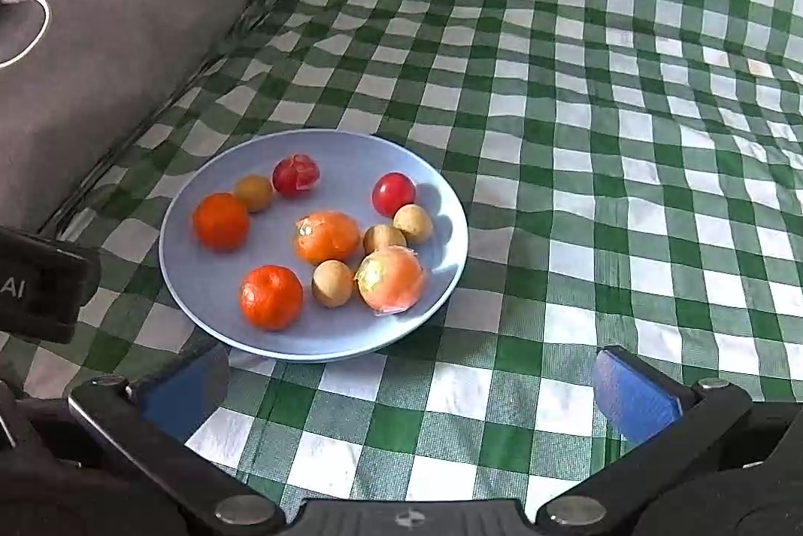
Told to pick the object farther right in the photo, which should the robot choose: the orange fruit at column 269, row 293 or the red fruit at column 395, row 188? The red fruit
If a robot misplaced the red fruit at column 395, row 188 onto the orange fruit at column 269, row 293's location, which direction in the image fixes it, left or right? Right
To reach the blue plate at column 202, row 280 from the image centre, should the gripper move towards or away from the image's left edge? Towards
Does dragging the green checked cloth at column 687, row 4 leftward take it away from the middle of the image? No
